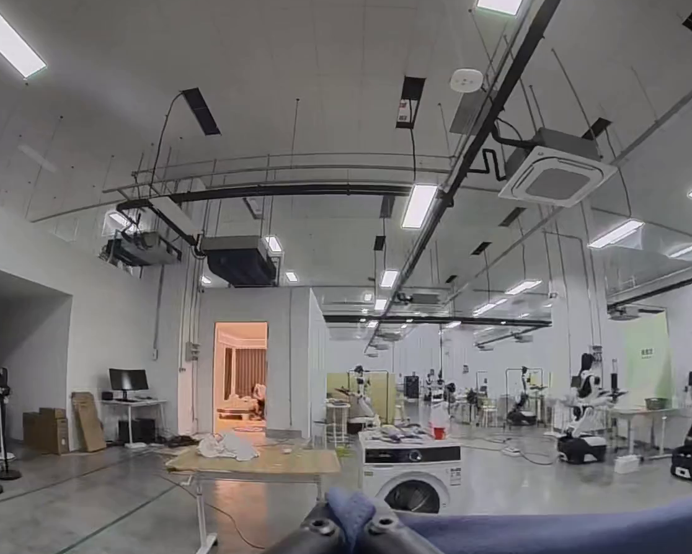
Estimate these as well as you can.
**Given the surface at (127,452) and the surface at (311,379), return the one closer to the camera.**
The surface at (127,452)

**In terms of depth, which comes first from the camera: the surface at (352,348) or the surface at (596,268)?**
The surface at (596,268)

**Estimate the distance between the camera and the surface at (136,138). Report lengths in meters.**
5.45 m

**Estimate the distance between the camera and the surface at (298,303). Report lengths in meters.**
7.08 m

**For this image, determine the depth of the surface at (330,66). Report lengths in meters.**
4.48 m

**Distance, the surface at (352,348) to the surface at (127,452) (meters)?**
5.64 m

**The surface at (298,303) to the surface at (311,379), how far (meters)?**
1.57 m

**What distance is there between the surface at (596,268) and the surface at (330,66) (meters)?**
6.51 m

